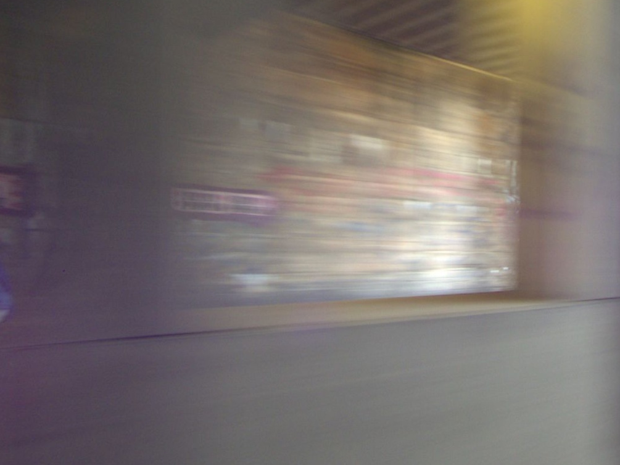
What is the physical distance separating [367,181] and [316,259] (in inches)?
62.6

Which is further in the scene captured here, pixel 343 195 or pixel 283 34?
pixel 343 195

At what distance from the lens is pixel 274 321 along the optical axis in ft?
30.2

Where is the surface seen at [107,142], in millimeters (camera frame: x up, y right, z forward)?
(1064, -2446, 7968)

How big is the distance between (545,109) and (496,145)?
0.34 metres

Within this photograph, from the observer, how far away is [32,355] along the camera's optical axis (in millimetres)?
6942

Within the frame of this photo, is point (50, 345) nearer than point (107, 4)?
No

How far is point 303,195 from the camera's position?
9.51 m

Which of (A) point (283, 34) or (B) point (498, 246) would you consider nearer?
(A) point (283, 34)

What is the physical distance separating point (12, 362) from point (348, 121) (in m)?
5.76

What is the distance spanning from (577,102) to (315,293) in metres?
7.06

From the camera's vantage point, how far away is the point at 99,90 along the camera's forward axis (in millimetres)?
7946

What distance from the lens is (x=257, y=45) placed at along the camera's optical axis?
1.76 metres

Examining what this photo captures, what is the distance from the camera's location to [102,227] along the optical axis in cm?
794

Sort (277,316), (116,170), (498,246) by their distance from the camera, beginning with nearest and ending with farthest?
(498,246) → (116,170) → (277,316)

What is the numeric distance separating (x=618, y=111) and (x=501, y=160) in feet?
2.34

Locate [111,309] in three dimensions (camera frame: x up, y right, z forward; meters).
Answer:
(-0.93, -2.42, 7.96)

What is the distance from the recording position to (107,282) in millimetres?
7969

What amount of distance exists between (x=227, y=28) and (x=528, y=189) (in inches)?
75.2

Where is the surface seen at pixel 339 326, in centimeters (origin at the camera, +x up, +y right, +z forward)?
(-132, 44, 886)

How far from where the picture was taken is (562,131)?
2.89 meters

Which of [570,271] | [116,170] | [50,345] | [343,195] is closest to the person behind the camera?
[570,271]

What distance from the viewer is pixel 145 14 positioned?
1.71 m
